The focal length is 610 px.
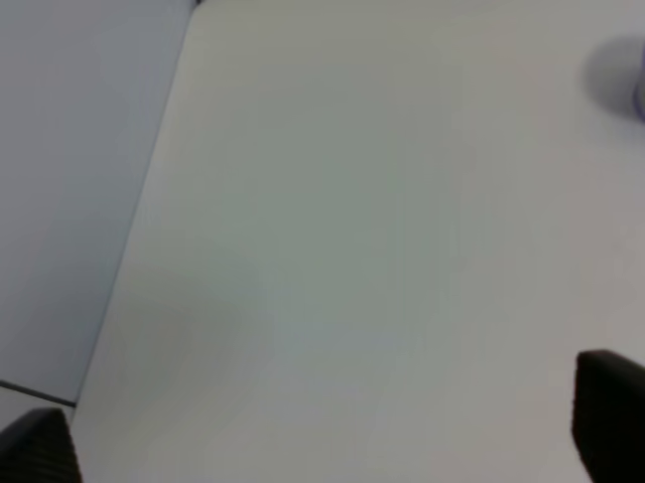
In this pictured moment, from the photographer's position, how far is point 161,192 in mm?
534

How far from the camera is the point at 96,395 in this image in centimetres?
46.3

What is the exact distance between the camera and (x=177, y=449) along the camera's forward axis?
1.413 ft

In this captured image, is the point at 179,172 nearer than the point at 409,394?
No

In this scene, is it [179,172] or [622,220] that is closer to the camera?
[622,220]

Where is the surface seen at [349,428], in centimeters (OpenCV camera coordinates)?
(1.9, 12.8, 41.2)

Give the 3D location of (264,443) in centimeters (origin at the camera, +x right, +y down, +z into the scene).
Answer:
(-3.9, 14.0, 41.9)

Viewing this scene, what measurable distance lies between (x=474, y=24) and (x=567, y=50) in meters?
0.083

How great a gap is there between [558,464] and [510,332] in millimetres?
86

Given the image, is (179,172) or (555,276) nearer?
(555,276)

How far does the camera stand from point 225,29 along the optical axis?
1.978ft

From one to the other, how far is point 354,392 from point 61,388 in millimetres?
222

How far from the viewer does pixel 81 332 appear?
1.582ft

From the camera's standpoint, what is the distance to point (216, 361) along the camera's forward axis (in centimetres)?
45.4

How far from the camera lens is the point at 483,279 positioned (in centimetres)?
43.9

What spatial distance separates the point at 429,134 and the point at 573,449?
25.5cm

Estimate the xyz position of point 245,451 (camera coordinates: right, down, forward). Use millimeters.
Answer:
(-52, 145, 420)

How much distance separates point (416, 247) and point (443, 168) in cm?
7.1

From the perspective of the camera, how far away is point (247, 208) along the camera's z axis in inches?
19.99

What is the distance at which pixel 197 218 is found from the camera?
514mm

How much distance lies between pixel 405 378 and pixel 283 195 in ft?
0.593
